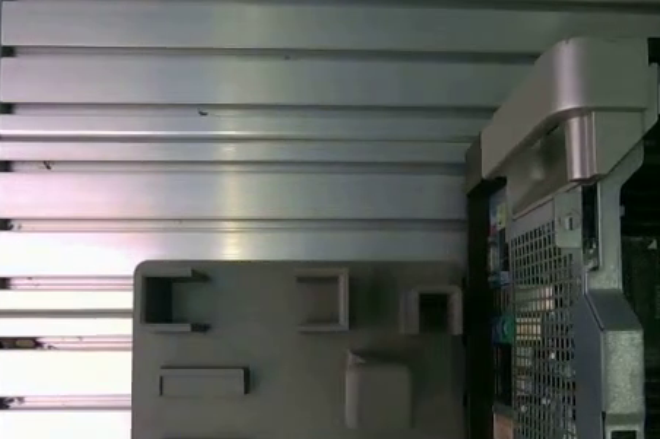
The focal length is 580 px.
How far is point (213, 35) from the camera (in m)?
0.39
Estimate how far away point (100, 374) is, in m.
0.38
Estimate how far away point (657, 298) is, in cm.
38.1
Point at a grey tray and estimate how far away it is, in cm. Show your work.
Position in the image: (238, 420)
Edges: (131, 412), (464, 407)
Apparent size = sqrt((464 - 131)**2 + (412 - 407)**2) = 333 px
True size ~ 21.8 cm
Depth = focal length * true size / apparent size = 580 * 21.8 / 333 = 38.0 cm
